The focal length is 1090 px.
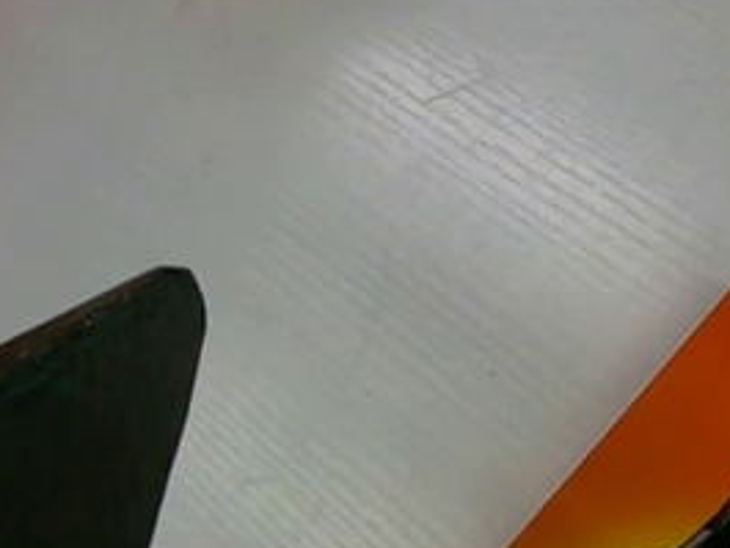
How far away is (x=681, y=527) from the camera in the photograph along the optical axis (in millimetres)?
268

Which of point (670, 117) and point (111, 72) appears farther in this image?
point (111, 72)

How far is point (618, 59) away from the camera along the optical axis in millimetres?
314

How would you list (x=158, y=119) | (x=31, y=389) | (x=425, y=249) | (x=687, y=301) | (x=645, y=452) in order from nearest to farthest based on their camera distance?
(x=31, y=389) < (x=645, y=452) < (x=687, y=301) < (x=425, y=249) < (x=158, y=119)

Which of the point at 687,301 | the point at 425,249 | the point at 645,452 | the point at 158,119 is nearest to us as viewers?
the point at 645,452

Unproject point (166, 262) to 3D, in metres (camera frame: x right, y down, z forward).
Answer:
(-0.060, -0.004, 0.351)

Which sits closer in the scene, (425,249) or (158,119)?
(425,249)

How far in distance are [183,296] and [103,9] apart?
24.9 centimetres

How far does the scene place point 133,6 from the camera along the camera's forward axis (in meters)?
0.37

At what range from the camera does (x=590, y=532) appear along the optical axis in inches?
10.83

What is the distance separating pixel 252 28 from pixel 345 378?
0.12 metres

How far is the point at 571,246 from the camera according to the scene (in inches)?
12.25

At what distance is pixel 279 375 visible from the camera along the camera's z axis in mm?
334

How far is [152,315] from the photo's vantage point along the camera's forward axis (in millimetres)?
139

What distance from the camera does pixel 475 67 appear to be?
0.33 meters

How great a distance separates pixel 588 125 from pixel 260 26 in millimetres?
112

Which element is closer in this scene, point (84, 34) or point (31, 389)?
point (31, 389)

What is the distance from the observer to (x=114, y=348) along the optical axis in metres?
0.13

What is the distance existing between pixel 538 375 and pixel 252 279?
9.2cm

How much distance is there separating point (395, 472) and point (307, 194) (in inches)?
3.42

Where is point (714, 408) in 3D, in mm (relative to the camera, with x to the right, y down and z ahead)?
(88, 34, 269)

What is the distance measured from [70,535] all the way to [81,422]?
0.01m

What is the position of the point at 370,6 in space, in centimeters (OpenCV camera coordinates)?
(0.2, -8.4, 34.2)
